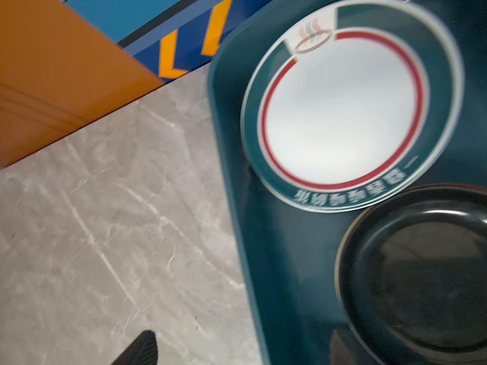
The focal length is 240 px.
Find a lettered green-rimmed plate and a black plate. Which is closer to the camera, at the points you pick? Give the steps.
Lettered green-rimmed plate: at (351, 108), depth ≈ 22.6 cm
Black plate: at (460, 287), depth ≈ 18.7 cm
Depths: 18.7 < 22.6
Closer to the camera: black plate
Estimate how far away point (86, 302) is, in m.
0.421
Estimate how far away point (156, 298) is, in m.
0.353
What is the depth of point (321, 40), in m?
0.239
